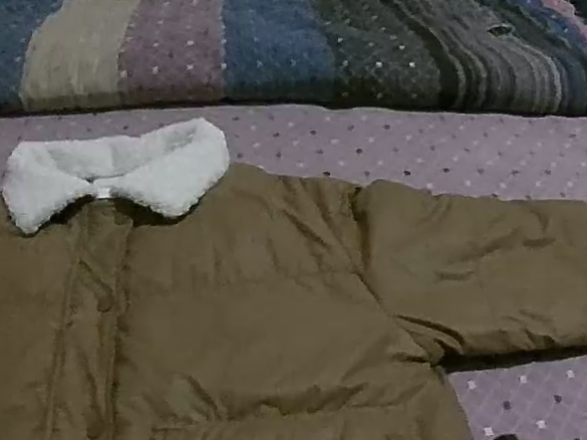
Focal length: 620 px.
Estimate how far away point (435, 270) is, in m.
0.572
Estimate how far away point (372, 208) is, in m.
0.626
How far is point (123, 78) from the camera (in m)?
0.890
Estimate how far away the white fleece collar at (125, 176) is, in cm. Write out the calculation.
True span: about 26.3 cm
Edges: (3, 193), (229, 162)
Apparent span = sqrt((229 - 3)^2 + (193 - 162)^2) = 228 px
Depth = focal length * true span / apparent span = 620 * 26.3 / 228 = 71.5 cm
